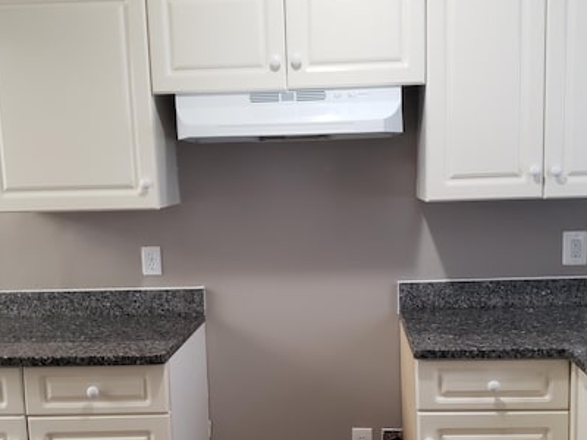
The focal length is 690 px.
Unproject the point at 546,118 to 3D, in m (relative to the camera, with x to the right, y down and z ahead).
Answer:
(0.78, -0.31, 2.12)

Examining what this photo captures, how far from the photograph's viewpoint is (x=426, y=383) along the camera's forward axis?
1963 mm

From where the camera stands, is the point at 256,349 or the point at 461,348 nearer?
the point at 461,348

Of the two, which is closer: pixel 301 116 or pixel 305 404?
pixel 301 116

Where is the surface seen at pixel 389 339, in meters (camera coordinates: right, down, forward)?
(0.36, 0.45, 2.55)

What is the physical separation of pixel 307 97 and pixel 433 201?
0.54 m

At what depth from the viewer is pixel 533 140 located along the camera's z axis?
213 cm

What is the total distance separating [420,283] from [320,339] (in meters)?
0.43

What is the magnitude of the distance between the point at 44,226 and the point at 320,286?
41.9 inches

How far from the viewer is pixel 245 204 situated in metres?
2.56

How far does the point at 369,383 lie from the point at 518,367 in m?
0.76

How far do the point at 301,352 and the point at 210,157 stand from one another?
31.7 inches

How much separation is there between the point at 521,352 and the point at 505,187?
0.54 meters

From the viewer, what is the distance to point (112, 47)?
2.20m

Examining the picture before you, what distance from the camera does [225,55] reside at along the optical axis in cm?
218

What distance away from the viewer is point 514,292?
248 centimetres

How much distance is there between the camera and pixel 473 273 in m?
2.51

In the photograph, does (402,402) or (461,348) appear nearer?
(461,348)

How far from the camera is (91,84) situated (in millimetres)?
2216

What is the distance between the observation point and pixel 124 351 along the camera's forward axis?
2022 millimetres

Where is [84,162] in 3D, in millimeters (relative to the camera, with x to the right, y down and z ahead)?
(-669, -183, 2240)
